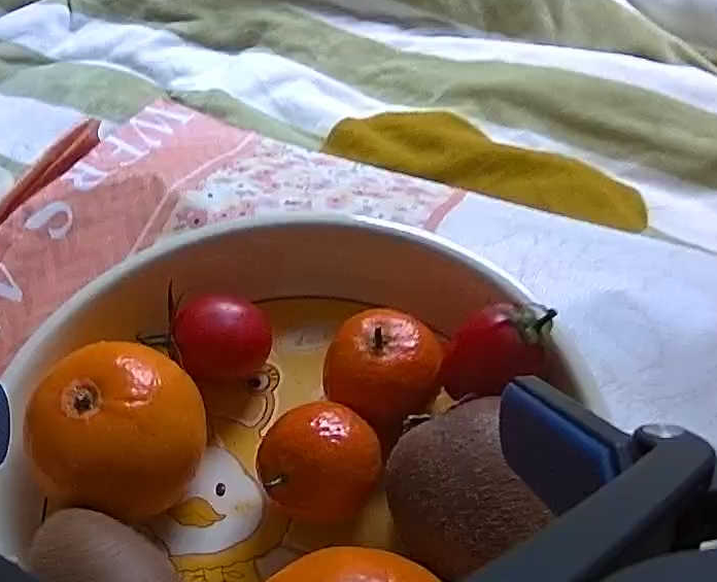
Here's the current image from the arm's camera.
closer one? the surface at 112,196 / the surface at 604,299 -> the surface at 604,299
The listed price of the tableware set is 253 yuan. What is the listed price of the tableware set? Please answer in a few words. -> 253 yuan
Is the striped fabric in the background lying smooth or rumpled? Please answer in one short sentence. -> The striped fabric is rumpled, with visible folds.
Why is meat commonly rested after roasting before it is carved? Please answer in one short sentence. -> Resting helps the meat retain its juices when it is carved.
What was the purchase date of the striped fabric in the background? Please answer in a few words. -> The photo cannot show that.
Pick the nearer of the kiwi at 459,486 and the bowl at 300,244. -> the kiwi
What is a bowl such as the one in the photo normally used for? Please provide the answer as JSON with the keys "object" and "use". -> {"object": "bowl", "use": "holding or serving food"}
